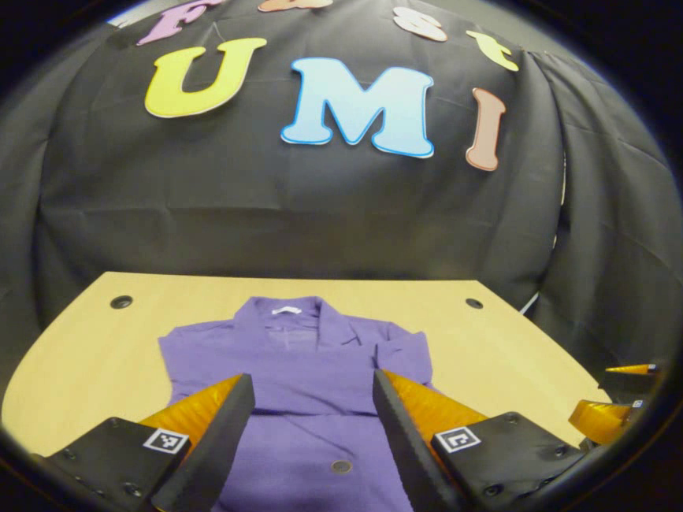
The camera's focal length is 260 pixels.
**Compare the depth of point <142, 384> and point <175, 290>. Which is farther?**
Point <175, 290>

**Compute the depth of point <359, 342> in camera coordinates. (Unit: centimetres)**
43.3 centimetres

**From the camera's point of view, is point <273, 332> or point <273, 301> farther away?**
Point <273, 301>

